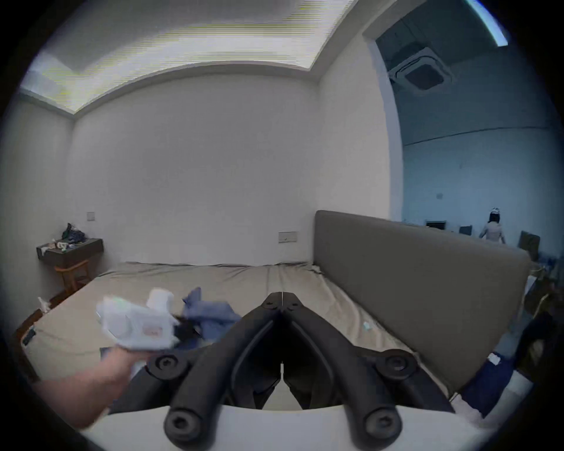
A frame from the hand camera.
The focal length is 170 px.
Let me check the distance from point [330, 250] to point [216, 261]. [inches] ~38.6 in
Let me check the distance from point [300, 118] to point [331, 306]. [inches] ~63.0 in
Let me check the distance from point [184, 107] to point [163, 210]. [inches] ~37.7 in
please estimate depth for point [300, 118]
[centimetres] ~139.2 cm
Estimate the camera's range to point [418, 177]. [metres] ~2.277 m
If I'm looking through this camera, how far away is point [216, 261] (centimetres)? ~139.4 cm
